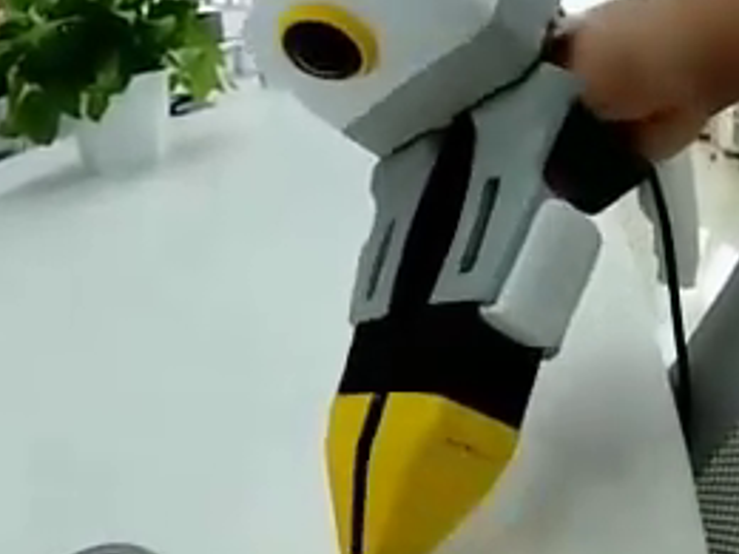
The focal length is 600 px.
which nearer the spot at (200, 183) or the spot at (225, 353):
The spot at (225, 353)
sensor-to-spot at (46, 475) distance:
0.196 meters
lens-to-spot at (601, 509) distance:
0.170 meters
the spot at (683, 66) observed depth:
0.174 meters
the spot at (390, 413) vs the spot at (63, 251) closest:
The spot at (390, 413)
